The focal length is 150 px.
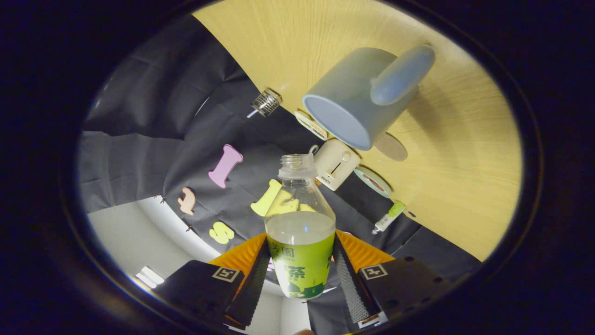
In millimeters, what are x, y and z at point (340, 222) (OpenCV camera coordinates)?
(237, 369, 857)

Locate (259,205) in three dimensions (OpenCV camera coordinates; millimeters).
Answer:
(-245, 229, 816)

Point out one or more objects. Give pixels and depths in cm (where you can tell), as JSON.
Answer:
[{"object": "small green-and-white tube", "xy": [388, 217], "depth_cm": 56.3}, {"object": "round plate", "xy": [373, 181]}, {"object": "cream toaster-like box", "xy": [335, 164], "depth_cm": 46.8}, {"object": "wooden table", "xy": [465, 153]}, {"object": "round brown coaster", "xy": [391, 146]}, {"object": "clear bottle", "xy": [299, 232]}]

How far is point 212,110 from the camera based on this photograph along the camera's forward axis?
30.22 inches

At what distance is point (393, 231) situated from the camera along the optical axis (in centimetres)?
80.2

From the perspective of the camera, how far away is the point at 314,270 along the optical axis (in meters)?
0.100

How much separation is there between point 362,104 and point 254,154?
79.9 centimetres

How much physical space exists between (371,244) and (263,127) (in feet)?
3.640

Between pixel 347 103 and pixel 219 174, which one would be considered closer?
pixel 347 103

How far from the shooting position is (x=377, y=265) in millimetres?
62

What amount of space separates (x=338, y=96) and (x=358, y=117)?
1.8 cm

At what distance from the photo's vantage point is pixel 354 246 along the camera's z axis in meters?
0.099

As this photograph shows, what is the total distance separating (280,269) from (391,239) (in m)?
1.062

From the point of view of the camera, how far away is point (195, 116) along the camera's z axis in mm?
765

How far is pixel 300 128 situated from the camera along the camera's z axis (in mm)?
768

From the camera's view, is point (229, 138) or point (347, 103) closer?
point (347, 103)

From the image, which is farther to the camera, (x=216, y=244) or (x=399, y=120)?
(x=216, y=244)

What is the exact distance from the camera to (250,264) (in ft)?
0.257
